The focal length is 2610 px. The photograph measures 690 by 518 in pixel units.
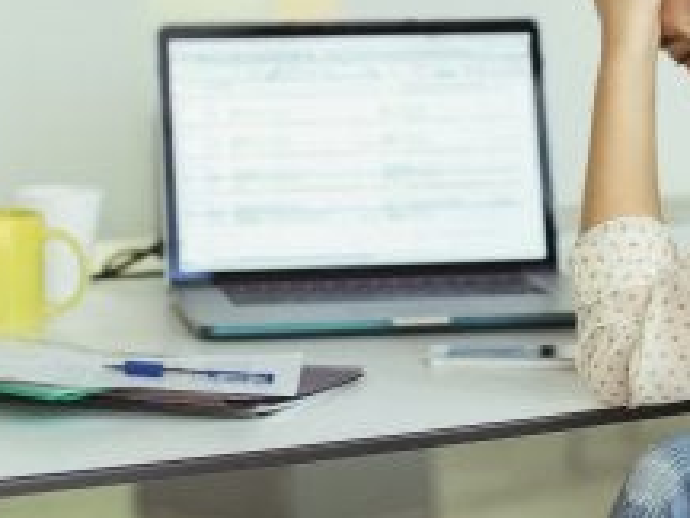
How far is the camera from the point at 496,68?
90.5 inches

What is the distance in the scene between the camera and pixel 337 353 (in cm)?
196

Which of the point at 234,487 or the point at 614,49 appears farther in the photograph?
the point at 234,487

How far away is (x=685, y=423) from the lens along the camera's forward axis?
293 centimetres

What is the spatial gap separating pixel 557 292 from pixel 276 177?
269 mm

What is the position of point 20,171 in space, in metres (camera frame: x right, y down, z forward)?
(-0.30, -0.08, 2.44)

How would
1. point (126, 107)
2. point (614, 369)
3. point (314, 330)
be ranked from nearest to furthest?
point (614, 369) < point (314, 330) < point (126, 107)

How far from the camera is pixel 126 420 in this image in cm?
169

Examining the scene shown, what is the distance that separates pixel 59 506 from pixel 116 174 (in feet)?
1.05

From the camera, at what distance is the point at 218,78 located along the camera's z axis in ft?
7.43

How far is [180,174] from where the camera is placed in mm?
2246

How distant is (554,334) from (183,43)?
45 cm

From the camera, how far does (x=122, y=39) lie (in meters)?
2.47

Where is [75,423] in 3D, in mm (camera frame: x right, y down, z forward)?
(-172, 105, 1684)

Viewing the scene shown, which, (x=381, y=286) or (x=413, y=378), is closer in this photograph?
(x=413, y=378)

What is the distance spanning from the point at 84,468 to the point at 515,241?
2.58 feet

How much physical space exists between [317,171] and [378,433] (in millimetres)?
638

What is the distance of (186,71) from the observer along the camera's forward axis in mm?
2263

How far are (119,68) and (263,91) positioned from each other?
255 millimetres

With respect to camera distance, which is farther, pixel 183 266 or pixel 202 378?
pixel 183 266

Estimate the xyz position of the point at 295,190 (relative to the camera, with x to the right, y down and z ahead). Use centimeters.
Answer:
(-4, -6, 226)

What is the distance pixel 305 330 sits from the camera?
204 centimetres

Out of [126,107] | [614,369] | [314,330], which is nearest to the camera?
[614,369]
